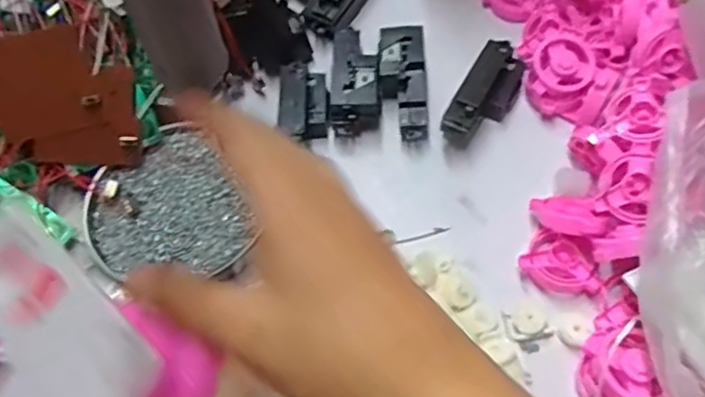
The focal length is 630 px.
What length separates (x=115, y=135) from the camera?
1.575 ft

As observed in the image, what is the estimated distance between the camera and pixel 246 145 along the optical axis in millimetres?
243

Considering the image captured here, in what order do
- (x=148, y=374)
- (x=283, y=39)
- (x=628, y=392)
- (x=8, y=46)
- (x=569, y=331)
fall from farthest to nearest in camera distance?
(x=283, y=39) > (x=8, y=46) > (x=569, y=331) > (x=628, y=392) > (x=148, y=374)

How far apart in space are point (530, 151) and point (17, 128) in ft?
1.381

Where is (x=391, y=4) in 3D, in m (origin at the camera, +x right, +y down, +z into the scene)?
(0.037, -0.182, 0.589)

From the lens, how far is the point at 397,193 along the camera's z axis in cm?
48.1

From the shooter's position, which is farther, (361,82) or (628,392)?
(361,82)

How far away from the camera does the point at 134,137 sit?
0.486m

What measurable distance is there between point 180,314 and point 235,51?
0.336m

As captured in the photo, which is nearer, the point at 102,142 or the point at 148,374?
the point at 148,374

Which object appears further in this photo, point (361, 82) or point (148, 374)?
point (361, 82)

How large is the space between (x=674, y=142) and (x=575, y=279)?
0.381 ft

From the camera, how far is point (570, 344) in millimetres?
415

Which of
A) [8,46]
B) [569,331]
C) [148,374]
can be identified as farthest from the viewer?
[8,46]

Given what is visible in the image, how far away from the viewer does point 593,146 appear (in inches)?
17.81

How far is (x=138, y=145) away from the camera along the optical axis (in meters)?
0.489

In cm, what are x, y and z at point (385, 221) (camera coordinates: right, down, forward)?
(2.4, 1.7, 46.8)

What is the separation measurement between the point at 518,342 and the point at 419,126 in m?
0.178

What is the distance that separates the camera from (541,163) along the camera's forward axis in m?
0.492

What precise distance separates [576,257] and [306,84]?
0.812 feet

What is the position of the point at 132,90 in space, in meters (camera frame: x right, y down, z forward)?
(-0.166, -0.082, 0.481)

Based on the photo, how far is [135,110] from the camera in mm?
482

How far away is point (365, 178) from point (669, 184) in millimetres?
218
